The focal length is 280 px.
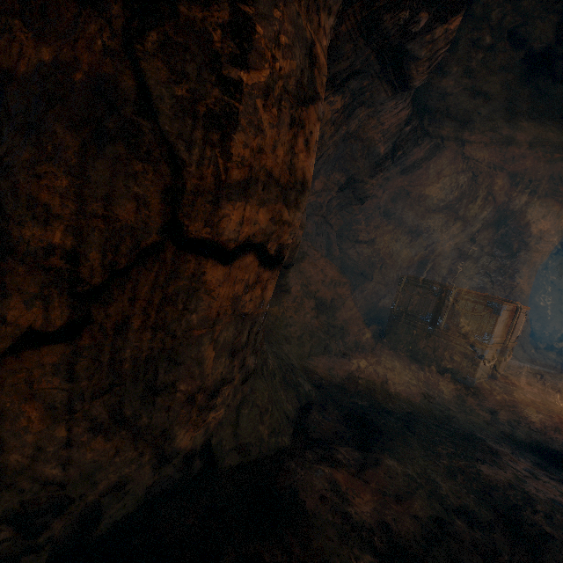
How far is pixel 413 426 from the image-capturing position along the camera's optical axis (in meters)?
3.43

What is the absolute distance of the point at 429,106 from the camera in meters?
5.64

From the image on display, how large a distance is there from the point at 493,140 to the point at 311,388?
7.03 meters

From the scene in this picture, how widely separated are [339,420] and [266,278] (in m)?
2.05

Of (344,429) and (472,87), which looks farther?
(472,87)

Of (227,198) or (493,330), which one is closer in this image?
(227,198)

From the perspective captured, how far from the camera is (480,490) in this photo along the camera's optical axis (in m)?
2.56

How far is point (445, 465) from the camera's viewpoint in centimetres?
280

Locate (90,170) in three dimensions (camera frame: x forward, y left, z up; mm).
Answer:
(1272, 865, 503)

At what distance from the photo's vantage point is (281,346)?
14.5 feet

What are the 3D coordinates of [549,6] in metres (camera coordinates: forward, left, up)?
(3.24, -3.09, 3.17)

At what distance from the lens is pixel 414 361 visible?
20.0 ft

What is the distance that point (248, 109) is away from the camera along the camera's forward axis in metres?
1.47

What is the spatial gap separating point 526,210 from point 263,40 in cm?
1083

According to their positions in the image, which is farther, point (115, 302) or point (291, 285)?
point (291, 285)

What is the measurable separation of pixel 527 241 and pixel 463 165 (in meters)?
3.58

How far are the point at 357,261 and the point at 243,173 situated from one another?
809 centimetres

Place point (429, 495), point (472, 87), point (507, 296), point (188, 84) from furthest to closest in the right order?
point (507, 296) → point (472, 87) → point (429, 495) → point (188, 84)

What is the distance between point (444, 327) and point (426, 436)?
3.26m

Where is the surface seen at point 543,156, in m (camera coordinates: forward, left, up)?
(6.50, -6.04, 2.89)

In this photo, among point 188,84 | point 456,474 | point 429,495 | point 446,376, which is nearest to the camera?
point 188,84

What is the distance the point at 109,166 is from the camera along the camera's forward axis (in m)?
1.27

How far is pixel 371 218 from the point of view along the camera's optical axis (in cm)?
846
